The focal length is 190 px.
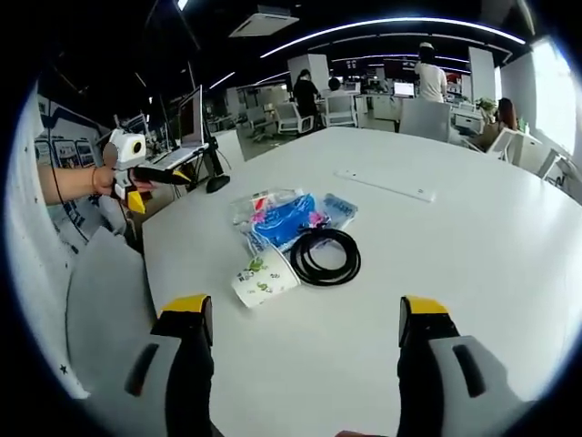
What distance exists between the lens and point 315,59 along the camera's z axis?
180.39 inches

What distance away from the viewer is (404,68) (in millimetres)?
2126

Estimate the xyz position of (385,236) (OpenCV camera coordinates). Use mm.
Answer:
(155, 45, 330)

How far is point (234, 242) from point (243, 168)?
18.15 inches

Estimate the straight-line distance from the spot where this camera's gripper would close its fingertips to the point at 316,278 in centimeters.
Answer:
15.9

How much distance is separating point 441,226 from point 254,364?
0.41 meters

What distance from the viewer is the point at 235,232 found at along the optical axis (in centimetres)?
41.9

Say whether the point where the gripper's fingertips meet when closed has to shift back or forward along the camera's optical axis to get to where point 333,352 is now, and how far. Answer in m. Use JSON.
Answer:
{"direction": "forward", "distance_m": 0.058}

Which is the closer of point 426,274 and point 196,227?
point 426,274

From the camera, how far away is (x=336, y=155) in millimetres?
708

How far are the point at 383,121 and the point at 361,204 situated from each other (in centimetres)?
516.1

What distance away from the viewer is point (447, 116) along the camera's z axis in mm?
1050

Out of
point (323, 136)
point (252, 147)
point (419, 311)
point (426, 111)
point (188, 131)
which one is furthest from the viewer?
point (252, 147)

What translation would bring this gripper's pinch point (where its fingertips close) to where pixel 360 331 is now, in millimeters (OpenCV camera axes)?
(64, 97, 74)

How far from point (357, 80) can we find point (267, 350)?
3.97 meters

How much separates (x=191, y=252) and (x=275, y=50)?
5.89 m

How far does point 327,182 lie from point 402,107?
1.37 metres

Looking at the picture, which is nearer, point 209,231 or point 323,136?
point 209,231

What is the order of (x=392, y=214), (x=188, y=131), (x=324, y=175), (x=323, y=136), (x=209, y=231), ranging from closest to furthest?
1. (x=392, y=214)
2. (x=209, y=231)
3. (x=324, y=175)
4. (x=188, y=131)
5. (x=323, y=136)

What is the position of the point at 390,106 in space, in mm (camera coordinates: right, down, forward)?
(2448, -2868, 4280)

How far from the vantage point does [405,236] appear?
31.9cm

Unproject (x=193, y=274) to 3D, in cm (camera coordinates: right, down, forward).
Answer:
(-21.6, 12.6, 32.7)

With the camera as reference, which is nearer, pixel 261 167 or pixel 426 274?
pixel 426 274

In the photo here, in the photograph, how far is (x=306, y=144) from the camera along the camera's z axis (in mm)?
900

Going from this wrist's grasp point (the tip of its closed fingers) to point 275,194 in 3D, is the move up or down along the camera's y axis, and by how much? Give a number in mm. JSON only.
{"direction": "up", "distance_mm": 94}

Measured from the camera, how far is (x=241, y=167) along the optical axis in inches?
30.99

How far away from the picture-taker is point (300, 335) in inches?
8.39
